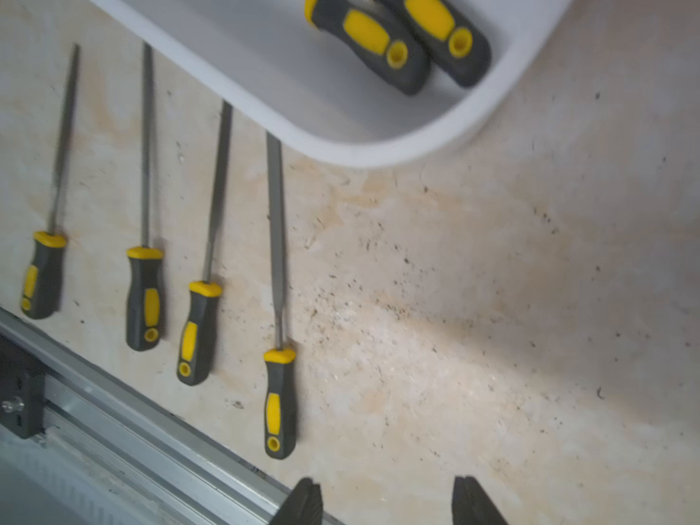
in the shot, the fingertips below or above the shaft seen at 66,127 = Below.
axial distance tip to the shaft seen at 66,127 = 6.5 in.
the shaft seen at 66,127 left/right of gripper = Left.
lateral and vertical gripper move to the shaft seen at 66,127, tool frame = Left by 8.3 in, up by 3.4 in.
